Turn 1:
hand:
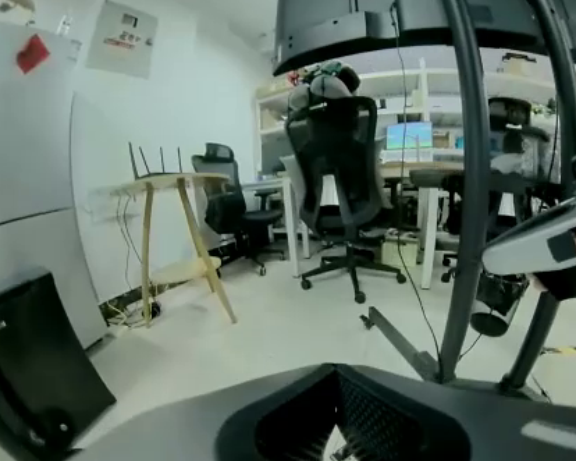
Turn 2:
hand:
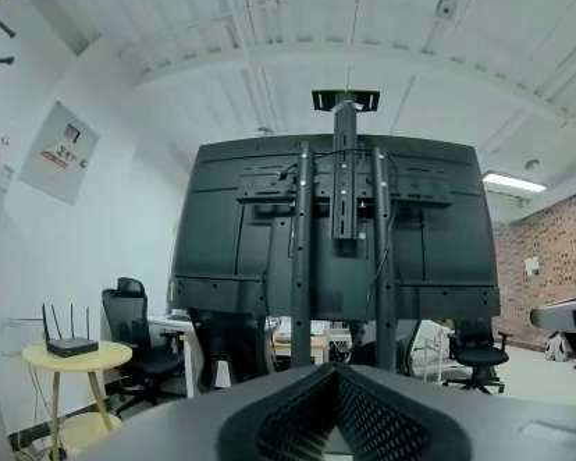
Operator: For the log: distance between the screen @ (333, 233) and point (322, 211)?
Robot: It's about 10.9 cm.
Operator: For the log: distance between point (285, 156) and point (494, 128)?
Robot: They're about 255.7 cm apart.
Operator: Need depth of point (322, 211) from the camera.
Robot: Estimated at 63.5 cm.
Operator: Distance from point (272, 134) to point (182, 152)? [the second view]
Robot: It comes to 166.1 cm.
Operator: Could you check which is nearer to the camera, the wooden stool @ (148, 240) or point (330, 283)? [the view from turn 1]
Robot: The wooden stool @ (148, 240), it seems.
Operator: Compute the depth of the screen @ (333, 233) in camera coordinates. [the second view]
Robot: Maybe 55.0 cm.
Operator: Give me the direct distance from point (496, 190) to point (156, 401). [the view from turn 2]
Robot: 525.3 cm
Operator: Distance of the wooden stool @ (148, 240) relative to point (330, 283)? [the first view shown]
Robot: That's roughly 108.1 cm.
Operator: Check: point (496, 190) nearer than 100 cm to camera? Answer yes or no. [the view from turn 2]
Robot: no
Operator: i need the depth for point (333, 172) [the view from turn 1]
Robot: Around 104.5 cm.
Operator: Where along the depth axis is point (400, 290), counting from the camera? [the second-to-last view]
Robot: Depth: 110.0 cm.
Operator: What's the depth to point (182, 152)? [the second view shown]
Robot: Estimated at 291.8 cm.
